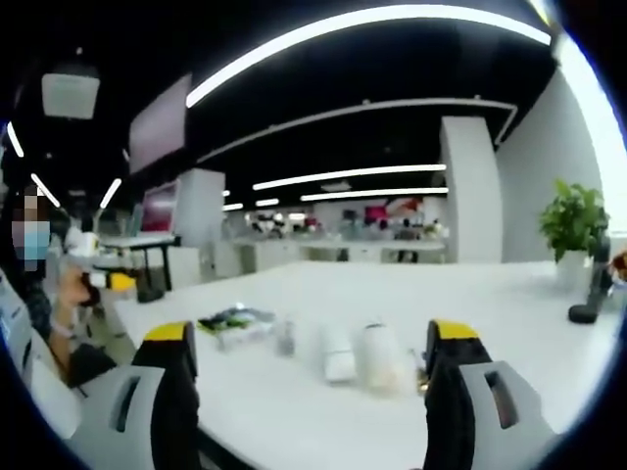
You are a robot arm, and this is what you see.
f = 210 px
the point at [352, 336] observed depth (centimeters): 36
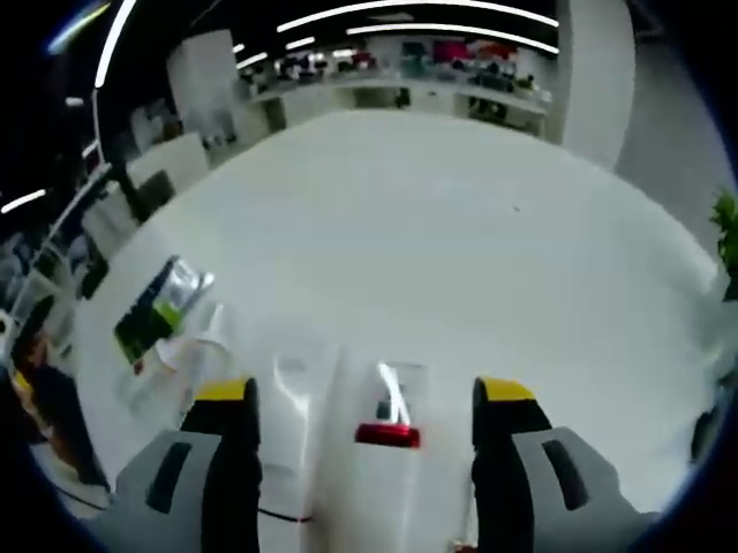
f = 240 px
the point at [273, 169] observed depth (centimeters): 45
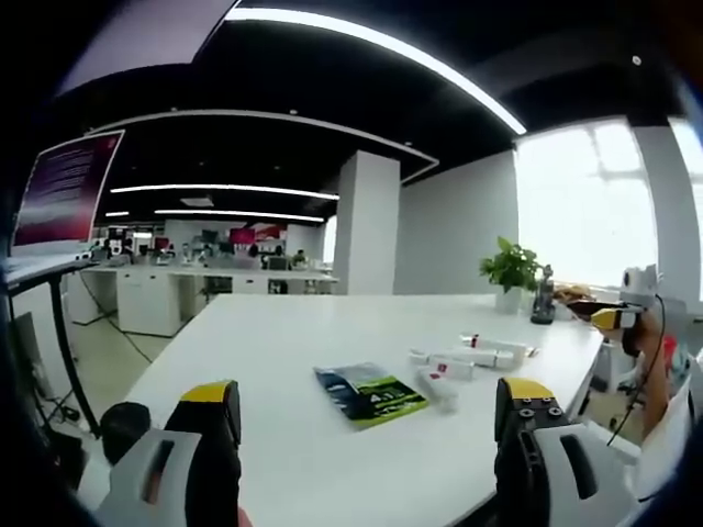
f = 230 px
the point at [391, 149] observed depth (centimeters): 298
